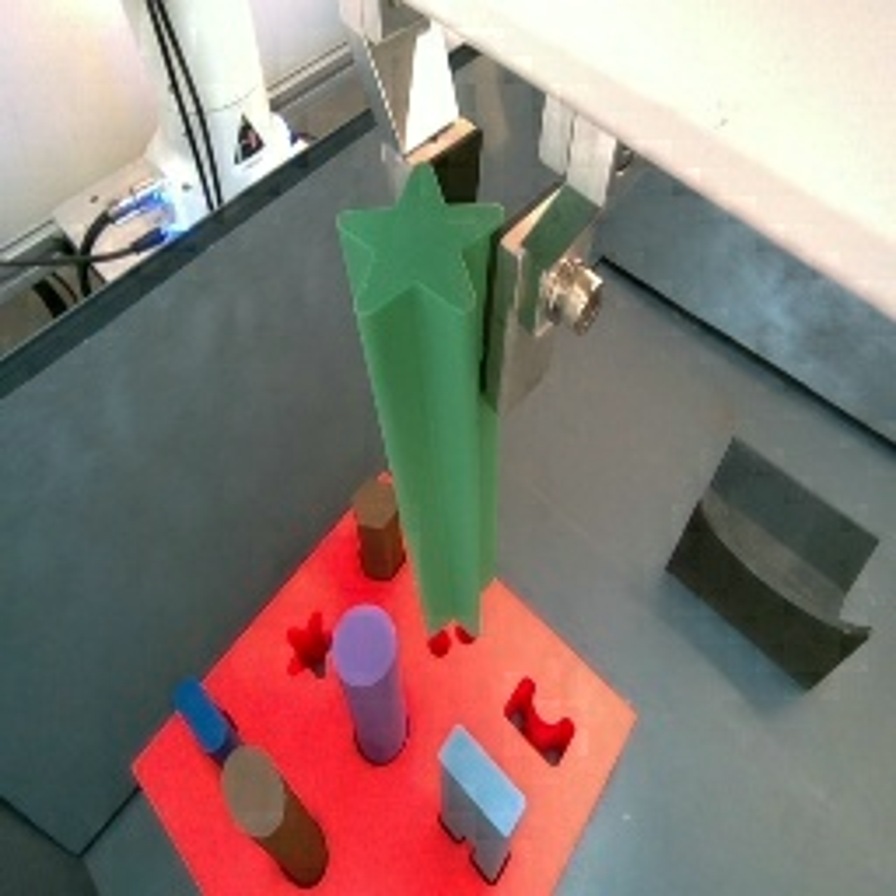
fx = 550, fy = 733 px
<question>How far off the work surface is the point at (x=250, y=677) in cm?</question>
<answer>Its height is 5.0 centimetres.</answer>
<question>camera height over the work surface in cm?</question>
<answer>The camera is at 41.0 centimetres.</answer>
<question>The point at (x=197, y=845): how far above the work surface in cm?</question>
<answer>Its height is 5.0 centimetres.</answer>
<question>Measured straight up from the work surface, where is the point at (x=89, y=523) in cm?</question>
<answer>It's 10.4 centimetres up.</answer>
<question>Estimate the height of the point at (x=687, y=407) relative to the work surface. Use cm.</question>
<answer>Its height is 0.0 centimetres.</answer>
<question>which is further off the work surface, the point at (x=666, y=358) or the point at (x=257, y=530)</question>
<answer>The point at (x=257, y=530) is higher.</answer>
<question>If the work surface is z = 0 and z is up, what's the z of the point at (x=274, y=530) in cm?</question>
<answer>It's 4.3 centimetres up.</answer>
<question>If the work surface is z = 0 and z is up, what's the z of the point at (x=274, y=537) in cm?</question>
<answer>It's 4.0 centimetres up.</answer>
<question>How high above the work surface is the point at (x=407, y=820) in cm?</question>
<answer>It's 4.9 centimetres up.</answer>
